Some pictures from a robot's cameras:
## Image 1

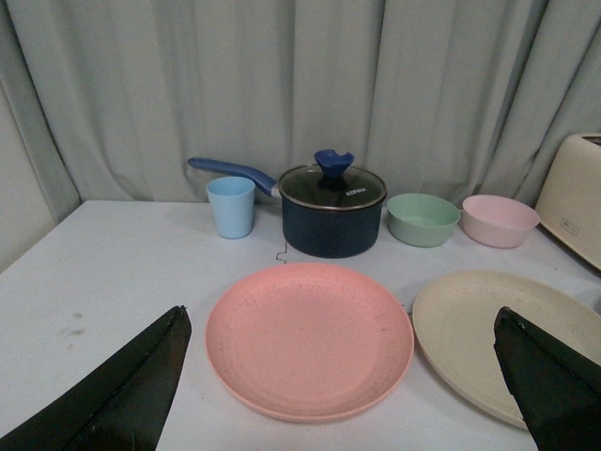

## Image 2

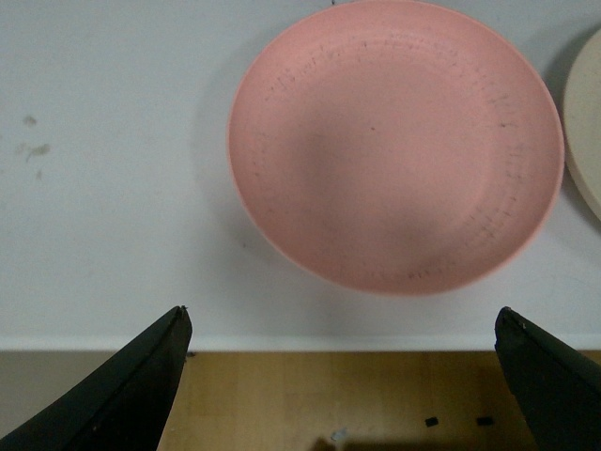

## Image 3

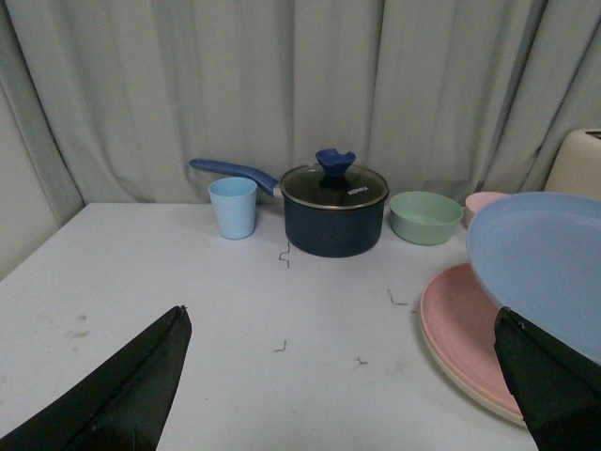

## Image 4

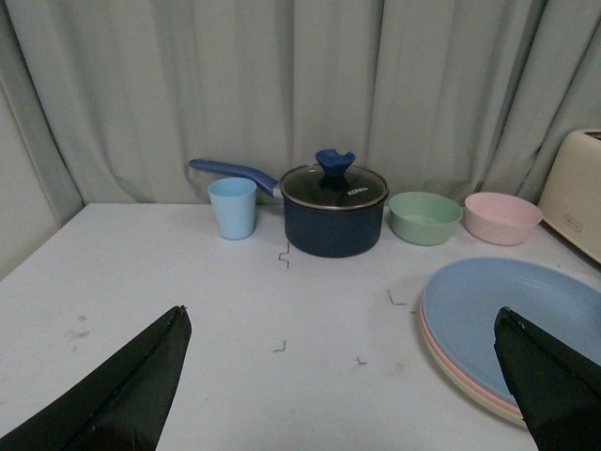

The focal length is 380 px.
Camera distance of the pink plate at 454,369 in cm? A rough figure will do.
36 centimeters.
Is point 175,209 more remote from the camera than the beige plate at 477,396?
Yes.
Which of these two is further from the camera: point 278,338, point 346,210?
Point 346,210.
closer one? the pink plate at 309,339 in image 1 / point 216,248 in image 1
The pink plate at 309,339 in image 1.
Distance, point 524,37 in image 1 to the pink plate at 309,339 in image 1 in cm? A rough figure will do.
53 centimeters.
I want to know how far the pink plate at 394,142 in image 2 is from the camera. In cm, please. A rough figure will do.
28 centimeters.
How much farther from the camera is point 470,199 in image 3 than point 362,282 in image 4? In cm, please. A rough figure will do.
13 centimeters.
